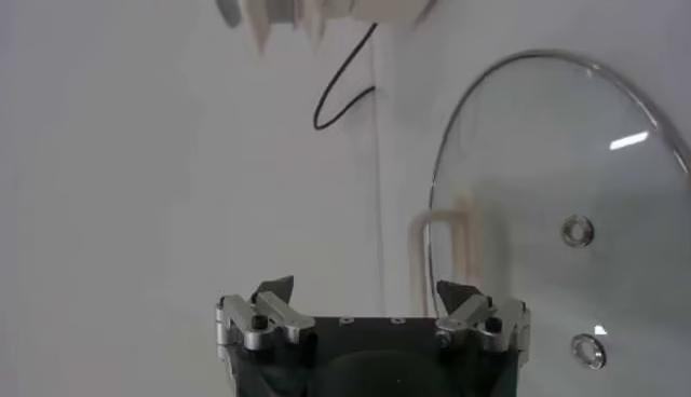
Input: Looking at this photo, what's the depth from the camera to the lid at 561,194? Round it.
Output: around 20 cm
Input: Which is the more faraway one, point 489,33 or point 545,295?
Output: point 489,33
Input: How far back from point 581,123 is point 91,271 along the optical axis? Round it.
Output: around 40 cm
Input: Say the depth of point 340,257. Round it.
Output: around 65 cm
